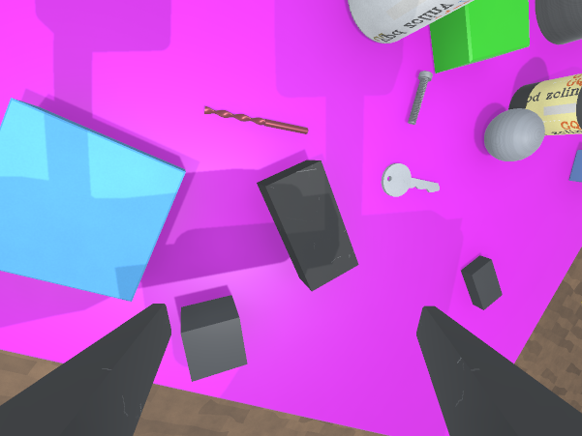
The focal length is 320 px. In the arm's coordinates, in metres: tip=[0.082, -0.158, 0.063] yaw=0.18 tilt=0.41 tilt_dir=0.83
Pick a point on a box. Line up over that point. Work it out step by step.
Box: at (78, 203)
Where the gripper would land: (254, 258)
Offset right in the image ≈ -0.088 m
Offset up in the image ≈ 0.043 m
Image right, in the arm's axes = (cos(yaw), sin(yaw)) = (cos(0.18), sin(0.18)) = (0.984, 0.179)
Image up, in the arm's axes = (-sin(yaw), cos(yaw)) = (-0.179, 0.984)
Move = offset right · image right + offset up · image up = -0.088 · (0.984, 0.179) + 0.043 · (-0.179, 0.984) = (-0.094, 0.027) m
Target = tip + move = (0.082, -0.158) + (-0.094, 0.027) = (-0.012, -0.131) m
Length of the move = √((-0.094)² + 0.027²) = 0.098 m
Lined up to begin with (within 0.02 m)? 0.098 ≥ 0.02, so no
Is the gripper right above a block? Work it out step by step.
Block: at (309, 222)
Where the gripper would land: (254, 258)
Offset right in the image ≈ 0.029 m
Offset up in the image ≈ 0.028 m
Image right, in the arm's axes = (cos(yaw), sin(yaw)) = (cos(0.18), sin(0.18)) = (0.984, 0.179)
Image up, in the arm's axes = (-sin(yaw), cos(yaw)) = (-0.179, 0.984)
Move = offset right · image right + offset up · image up = 0.029 · (0.984, 0.179) + 0.028 · (-0.179, 0.984) = (0.024, 0.033) m
Target = tip + move = (0.082, -0.158) + (0.024, 0.033) = (0.106, -0.125) m
Length of the move = √(0.024² + 0.033²) = 0.041 m
Lined up (within 0.02 m)? 0.041 ≥ 0.02, so no
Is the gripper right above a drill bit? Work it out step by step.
Drill bit: at (258, 121)
Where the gripper would land: (254, 258)
Offset right in the image ≈ 0.002 m
Offset up in the image ≈ 0.088 m
Image right, in the arm's axes = (cos(yaw), sin(yaw)) = (cos(0.18), sin(0.18)) = (0.984, 0.179)
Image up, in the arm's axes = (-sin(yaw), cos(yaw)) = (-0.179, 0.984)
Move = offset right · image right + offset up · image up = 0.002 · (0.984, 0.179) + 0.088 · (-0.179, 0.984) = (-0.014, 0.087) m
Target = tip + move = (0.082, -0.158) + (-0.014, 0.087) = (0.068, -0.071) m
Length of the move = √((-0.014)² + 0.087²) = 0.088 m
Lined up (within 0.02 m)? 0.088 ≥ 0.02, so no
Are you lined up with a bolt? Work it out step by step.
Bolt: at (419, 95)
Where the gripper would land: (254, 258)
Offset right in the image ≈ 0.117 m
Offset up in the image ≈ 0.114 m
Image right, in the arm's axes = (cos(yaw), sin(yaw)) = (cos(0.18), sin(0.18)) = (0.984, 0.179)
Image up, in the arm's axes = (-sin(yaw), cos(yaw)) = (-0.179, 0.984)
Move = offset right · image right + offset up · image up = 0.117 · (0.984, 0.179) + 0.114 · (-0.179, 0.984) = (0.095, 0.133) m
Target = tip + move = (0.082, -0.158) + (0.095, 0.133) = (0.177, -0.025) m
Length of the move = √(0.095² + 0.133²) = 0.163 m
Lined up (within 0.02 m)? 0.163 ≥ 0.02, so no
